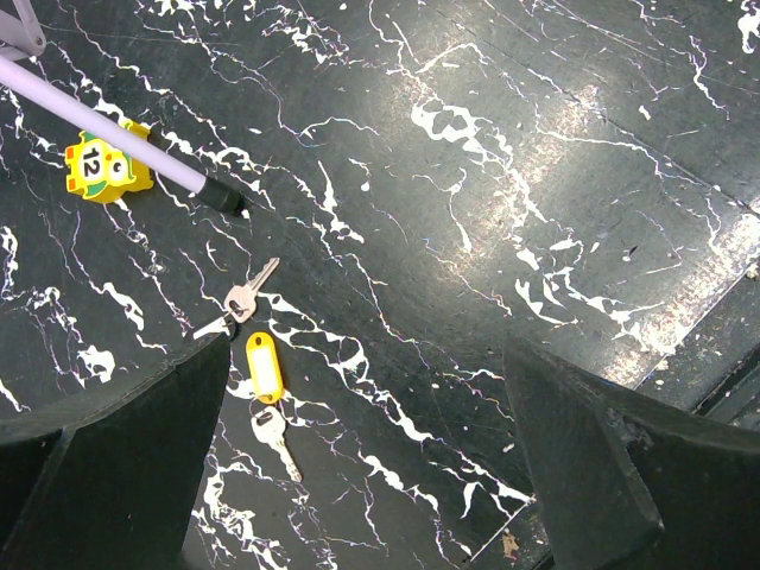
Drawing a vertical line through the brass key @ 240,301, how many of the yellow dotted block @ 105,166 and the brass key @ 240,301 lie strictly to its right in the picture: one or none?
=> None.
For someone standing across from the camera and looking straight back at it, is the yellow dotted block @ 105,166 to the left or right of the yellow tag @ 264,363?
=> Right.
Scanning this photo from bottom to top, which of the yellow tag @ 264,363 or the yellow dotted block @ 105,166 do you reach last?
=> The yellow dotted block.
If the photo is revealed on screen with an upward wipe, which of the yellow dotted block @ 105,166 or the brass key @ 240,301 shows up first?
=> The brass key.
